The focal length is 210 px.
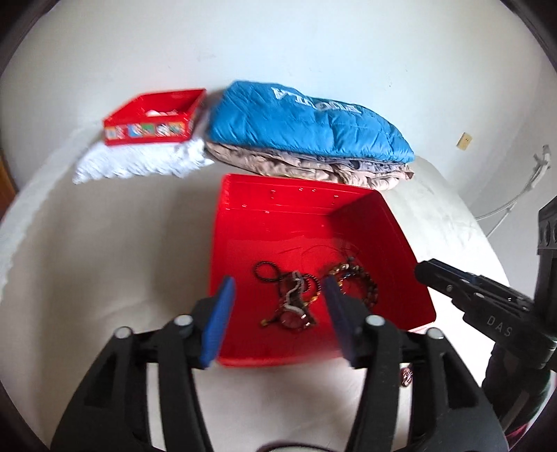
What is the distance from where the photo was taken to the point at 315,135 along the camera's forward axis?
388mm

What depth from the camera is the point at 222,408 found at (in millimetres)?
151

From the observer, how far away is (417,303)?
22.2 cm

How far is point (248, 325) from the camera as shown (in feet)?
0.72

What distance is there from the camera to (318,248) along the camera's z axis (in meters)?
0.31

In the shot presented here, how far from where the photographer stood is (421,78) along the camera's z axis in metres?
0.49

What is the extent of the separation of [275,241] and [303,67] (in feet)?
1.75

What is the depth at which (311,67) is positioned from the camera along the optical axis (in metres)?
0.49

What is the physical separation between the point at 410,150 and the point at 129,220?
1.951 ft

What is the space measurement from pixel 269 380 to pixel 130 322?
0.551 ft

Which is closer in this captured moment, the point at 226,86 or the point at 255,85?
the point at 255,85

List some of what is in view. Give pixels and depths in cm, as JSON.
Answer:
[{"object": "square red plastic bin", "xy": [299, 209], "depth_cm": 34.3}, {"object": "small red printed box", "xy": [153, 116], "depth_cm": 34.6}, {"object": "folded blue quilted jacket", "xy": [306, 118], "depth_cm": 38.8}]

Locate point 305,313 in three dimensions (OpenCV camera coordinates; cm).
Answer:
(2.8, 9.3, 22.2)

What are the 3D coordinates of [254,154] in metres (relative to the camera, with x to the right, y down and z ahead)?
(-0.050, -0.147, 0.402)

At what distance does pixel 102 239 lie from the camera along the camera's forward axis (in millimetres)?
239

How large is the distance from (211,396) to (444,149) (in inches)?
44.87

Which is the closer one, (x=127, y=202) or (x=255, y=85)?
(x=127, y=202)

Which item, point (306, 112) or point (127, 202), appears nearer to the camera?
point (127, 202)
